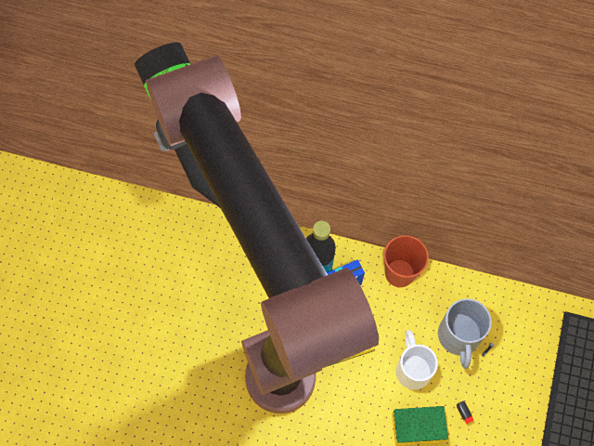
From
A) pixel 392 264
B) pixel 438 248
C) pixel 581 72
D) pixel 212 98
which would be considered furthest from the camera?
pixel 581 72

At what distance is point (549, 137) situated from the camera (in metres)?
2.948

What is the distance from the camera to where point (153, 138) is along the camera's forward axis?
2913 millimetres

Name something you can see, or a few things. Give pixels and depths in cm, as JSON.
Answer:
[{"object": "mug", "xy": [416, 364], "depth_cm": 186.5}, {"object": "plug", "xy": [464, 412], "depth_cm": 182.1}]

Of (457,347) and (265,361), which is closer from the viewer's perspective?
(265,361)

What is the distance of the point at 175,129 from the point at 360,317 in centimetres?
43.3

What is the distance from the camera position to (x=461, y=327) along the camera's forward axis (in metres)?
1.894

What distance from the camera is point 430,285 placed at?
1.927 metres

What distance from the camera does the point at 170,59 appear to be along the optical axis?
1658 mm

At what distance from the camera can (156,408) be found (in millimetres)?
1827

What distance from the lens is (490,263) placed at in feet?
9.175

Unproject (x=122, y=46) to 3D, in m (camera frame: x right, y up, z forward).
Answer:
(-0.532, 0.538, 3.025)

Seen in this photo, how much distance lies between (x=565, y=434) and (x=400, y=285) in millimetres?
407

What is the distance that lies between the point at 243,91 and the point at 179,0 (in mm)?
380

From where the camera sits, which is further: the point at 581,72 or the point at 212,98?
the point at 581,72

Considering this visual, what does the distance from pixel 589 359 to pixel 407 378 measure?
359mm

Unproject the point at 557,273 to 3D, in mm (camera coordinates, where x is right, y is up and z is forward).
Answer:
(735, -143, 2790)

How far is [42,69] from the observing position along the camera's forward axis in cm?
298.9
